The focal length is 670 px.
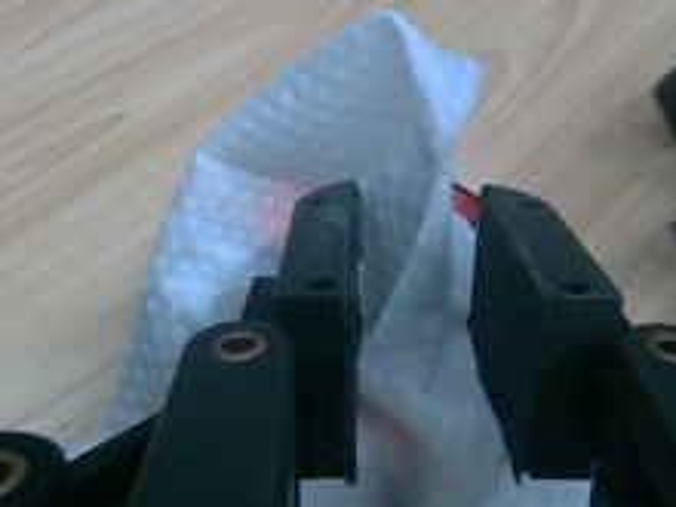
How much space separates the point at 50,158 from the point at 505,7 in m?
0.171

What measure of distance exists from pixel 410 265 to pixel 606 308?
0.031 metres

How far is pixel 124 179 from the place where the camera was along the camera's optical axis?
196 millimetres

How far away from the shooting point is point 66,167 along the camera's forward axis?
0.649 feet

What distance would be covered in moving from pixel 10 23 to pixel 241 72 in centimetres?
8.4

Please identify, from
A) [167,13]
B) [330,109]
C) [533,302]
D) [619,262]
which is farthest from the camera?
[167,13]

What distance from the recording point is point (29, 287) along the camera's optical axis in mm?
176

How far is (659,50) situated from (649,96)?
27mm

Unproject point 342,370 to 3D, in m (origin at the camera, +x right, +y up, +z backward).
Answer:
(0.001, -0.013, -0.076)

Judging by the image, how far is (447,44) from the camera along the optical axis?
0.235 meters

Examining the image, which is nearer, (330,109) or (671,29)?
(330,109)

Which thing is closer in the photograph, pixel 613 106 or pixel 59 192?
pixel 59 192

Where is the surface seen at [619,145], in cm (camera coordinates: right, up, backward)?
(9.2, 3.5, -21.3)

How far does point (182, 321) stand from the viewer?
122mm

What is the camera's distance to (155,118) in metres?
0.210

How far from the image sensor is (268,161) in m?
0.125

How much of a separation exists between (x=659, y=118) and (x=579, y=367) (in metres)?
0.177

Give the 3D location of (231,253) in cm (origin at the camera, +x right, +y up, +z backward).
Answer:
(-1.9, 0.0, -12.3)

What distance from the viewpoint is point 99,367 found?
165 mm

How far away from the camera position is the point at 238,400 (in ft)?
0.202

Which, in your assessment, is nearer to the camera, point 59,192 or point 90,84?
point 59,192

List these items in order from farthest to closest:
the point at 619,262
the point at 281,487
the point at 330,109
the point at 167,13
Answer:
the point at 167,13 → the point at 619,262 → the point at 330,109 → the point at 281,487

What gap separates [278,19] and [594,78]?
115 mm
